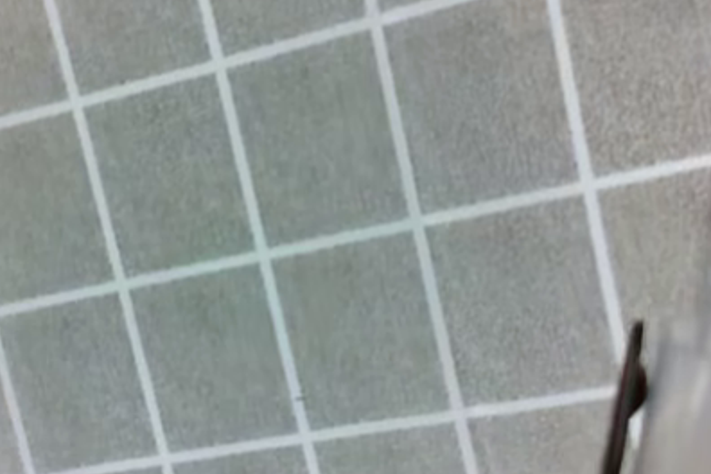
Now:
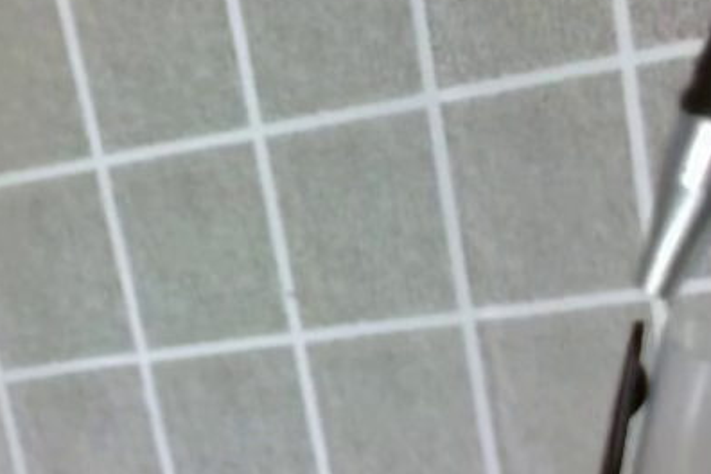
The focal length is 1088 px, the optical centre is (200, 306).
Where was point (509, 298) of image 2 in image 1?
[495, 398]
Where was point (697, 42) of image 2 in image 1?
[652, 168]
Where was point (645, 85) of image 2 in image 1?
[605, 207]
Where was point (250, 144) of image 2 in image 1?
[257, 266]
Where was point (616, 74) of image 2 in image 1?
[579, 198]
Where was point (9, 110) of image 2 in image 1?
[41, 241]
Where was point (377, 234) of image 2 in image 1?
[374, 343]
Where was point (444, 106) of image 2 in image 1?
[428, 229]
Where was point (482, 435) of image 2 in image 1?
out of view
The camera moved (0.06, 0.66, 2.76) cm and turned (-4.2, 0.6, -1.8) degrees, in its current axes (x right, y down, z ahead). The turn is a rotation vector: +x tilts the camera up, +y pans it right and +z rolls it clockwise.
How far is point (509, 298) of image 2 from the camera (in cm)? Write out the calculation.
In image 1: (495, 398)
Lens distortion: small
Without the rotation = (495, 398) rotated by (4.2, -0.6, 1.8) degrees = (480, 327)
Disparity in x = 480 - 509 = -29 px
Pixels from centre = 480 - 200 = 280 px
Depth = (focal length · move right - pixels from centre · move ahead) / disparity = (1088 · 0.06 - 280 · 2.76) / (-29) = (65.28 - 772.8) / (-29) = -707.52 / (-29) = 24.4 cm
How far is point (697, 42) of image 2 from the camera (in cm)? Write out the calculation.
In image 1: (652, 168)
Lens distortion: small
Without the rotation = (652, 168) rotated by (4.2, -0.6, 1.8) degrees = (649, 101)
Disparity in y = 101 - 42 = 59 px
Pixels from centre = 101 - 306 = -205 px
Depth = (focal length · move down - pixels from centre · move ahead) / disparity = (1088 · 0.66 - (-205) · 2.76) / 59 = (718.08 - (-565.8)) / 59 = 1283.88 / 59 = 21.8 cm
